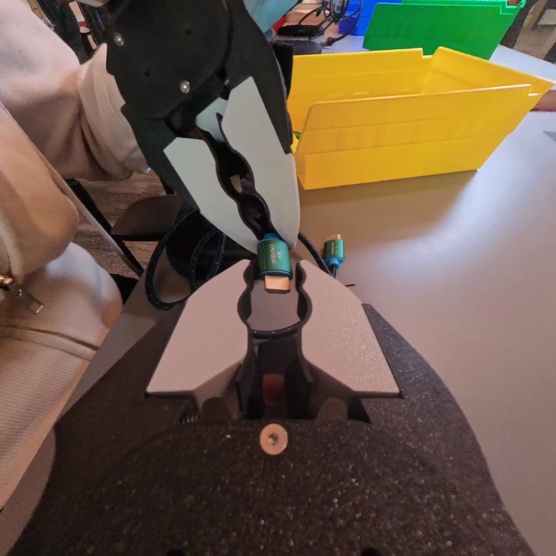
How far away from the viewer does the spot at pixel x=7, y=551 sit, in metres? About 0.119 metres from the camera.
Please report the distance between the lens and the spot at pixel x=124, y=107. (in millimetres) The spot at pixel x=124, y=107 sits about 138 millimetres away.
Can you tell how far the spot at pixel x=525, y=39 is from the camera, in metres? Estimated at 3.872 metres.
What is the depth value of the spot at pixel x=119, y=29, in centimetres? About 12.0 centimetres.
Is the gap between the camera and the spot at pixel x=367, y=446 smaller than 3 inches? Yes.
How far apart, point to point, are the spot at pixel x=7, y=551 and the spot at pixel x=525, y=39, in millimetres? Roughly 6992 millimetres.
